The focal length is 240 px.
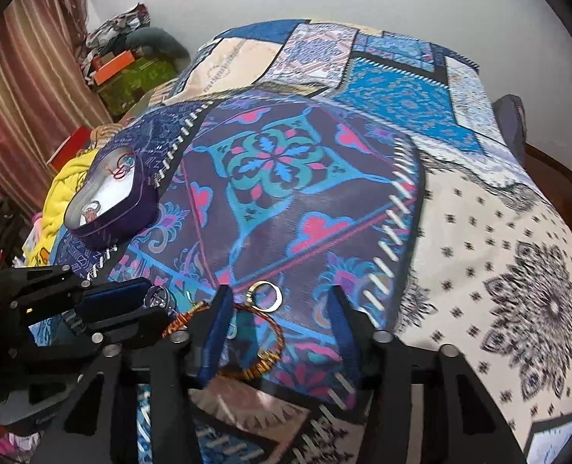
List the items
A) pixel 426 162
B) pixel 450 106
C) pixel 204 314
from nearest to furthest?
pixel 204 314, pixel 426 162, pixel 450 106

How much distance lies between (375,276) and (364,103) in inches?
11.87

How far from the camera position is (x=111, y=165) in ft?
0.602

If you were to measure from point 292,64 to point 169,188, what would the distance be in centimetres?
41.1

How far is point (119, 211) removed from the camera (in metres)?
0.143

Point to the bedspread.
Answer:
(495, 248)

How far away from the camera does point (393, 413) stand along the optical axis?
43 mm

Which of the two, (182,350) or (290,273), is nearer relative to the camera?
(182,350)

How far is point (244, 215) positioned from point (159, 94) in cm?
102.0

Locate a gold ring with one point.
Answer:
[265, 295]

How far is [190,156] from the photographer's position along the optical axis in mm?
186

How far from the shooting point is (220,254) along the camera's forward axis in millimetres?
147

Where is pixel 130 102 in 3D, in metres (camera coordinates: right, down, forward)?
(-0.998, -0.848, 1.113)

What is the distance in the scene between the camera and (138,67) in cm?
98.3

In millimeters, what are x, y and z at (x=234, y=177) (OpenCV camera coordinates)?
(-36, -38, 161)

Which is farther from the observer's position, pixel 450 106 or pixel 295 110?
pixel 450 106

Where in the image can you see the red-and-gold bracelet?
[270,348]

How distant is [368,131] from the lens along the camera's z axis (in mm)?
177

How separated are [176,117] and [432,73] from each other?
50.3 cm

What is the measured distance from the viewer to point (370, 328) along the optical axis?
0.082 metres
